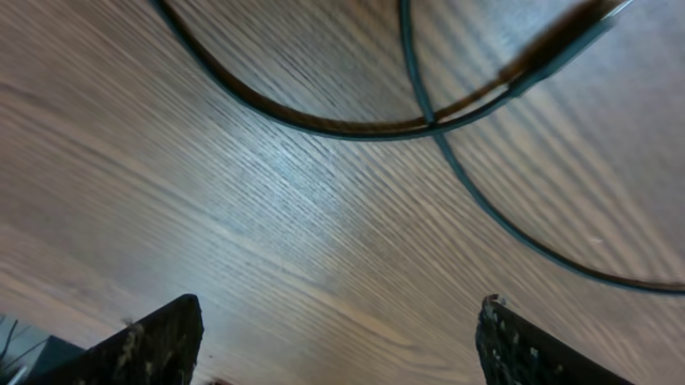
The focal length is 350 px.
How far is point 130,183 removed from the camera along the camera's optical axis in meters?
0.19

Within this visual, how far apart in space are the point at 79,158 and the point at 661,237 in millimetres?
300

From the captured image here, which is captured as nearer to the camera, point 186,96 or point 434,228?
point 186,96

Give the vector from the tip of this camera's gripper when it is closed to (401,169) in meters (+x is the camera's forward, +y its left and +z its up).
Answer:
(0.068, -0.028, 0.045)

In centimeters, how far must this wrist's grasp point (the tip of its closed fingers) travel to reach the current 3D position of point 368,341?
18.2

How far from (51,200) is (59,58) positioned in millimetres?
100

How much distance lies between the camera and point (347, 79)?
140mm

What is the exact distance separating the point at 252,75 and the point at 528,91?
0.362 ft

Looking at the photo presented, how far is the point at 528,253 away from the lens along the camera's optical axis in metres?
0.18

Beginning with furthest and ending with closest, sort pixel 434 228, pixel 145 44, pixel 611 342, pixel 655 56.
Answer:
1. pixel 611 342
2. pixel 434 228
3. pixel 145 44
4. pixel 655 56

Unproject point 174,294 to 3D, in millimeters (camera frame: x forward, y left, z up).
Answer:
(254, 124, -74)

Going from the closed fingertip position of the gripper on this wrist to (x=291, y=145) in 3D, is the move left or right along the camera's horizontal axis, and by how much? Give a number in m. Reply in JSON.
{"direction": "left", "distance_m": 0.023}

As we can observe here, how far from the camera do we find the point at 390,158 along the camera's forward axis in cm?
16.0

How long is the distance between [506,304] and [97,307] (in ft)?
1.01

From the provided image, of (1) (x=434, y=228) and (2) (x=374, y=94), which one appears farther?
(1) (x=434, y=228)

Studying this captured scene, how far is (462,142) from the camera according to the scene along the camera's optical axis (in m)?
0.15

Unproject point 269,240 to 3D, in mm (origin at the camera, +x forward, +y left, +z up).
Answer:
(204, 44, -27)

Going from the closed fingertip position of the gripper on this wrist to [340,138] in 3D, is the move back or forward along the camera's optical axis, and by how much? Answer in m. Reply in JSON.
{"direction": "forward", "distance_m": 0.057}

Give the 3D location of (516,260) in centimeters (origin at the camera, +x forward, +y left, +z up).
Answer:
(18.9, -9.4, -3.7)

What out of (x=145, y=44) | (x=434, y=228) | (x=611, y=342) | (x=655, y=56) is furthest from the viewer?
(x=611, y=342)

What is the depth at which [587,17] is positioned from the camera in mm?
116

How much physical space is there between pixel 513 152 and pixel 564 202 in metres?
0.04

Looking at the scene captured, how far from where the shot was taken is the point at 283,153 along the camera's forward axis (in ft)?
0.55

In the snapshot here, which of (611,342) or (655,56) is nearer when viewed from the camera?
(655,56)

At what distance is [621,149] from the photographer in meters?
0.14

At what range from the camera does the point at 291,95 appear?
0.15m

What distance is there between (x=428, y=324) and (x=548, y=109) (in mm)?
159
